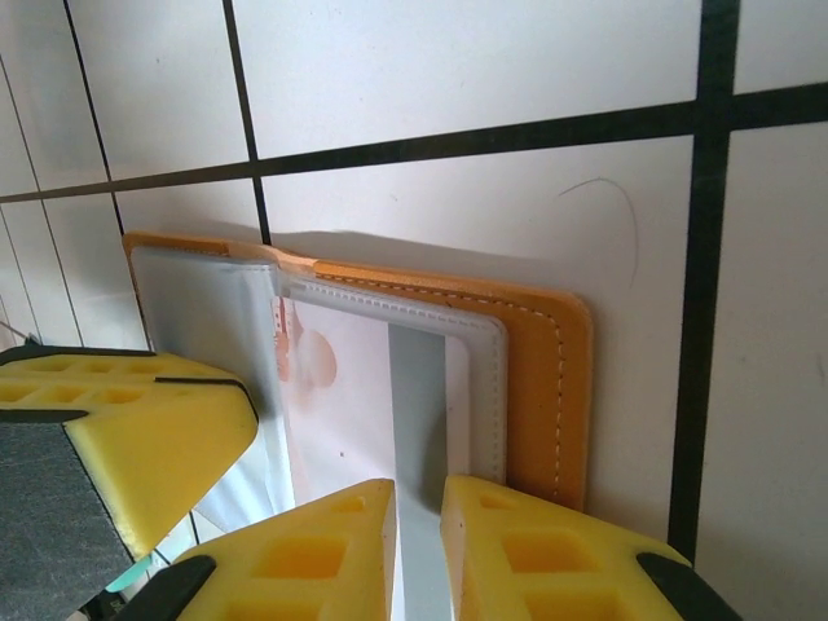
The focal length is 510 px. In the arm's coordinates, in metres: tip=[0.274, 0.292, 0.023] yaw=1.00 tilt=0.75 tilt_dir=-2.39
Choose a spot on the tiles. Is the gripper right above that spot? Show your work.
Tiles: pixel (453, 66)
Going straight down, the gripper lands at: (439, 493)
Error right in the picture ≈ -0.003 m
Error up in the picture ≈ 0.074 m
Picture right, in the arm's axes = (cos(yaw), sin(yaw)) = (cos(1.00), sin(1.00)) = (0.540, 0.841)
Picture up, in the arm's axes = (-sin(yaw), cos(yaw)) = (-0.841, 0.540)
Move = error right × picture right + error up × picture up = -0.003 × (0.540, 0.841) + 0.074 × (-0.841, 0.540) = (-0.064, 0.037) m
Target = tip + move = (0.274, 0.292) + (-0.064, 0.037) = (0.210, 0.329) m
Length of the move = √((-0.064)² + 0.037²) = 0.074 m
Lined up (within 0.02 m)? 0.074 ≥ 0.02, so no
